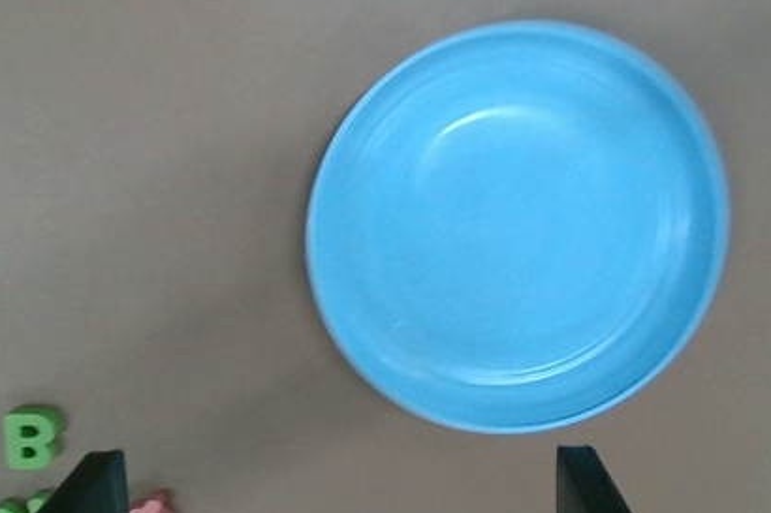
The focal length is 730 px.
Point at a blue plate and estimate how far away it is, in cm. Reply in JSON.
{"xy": [518, 222], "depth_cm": 36.1}
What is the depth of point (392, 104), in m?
0.341
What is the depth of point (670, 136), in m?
0.346
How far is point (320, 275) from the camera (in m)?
0.340
